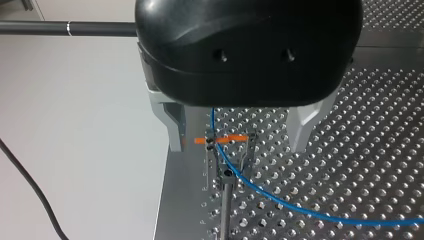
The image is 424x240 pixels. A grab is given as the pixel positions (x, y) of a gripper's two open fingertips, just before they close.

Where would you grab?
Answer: [[321, 206], [323, 230]]

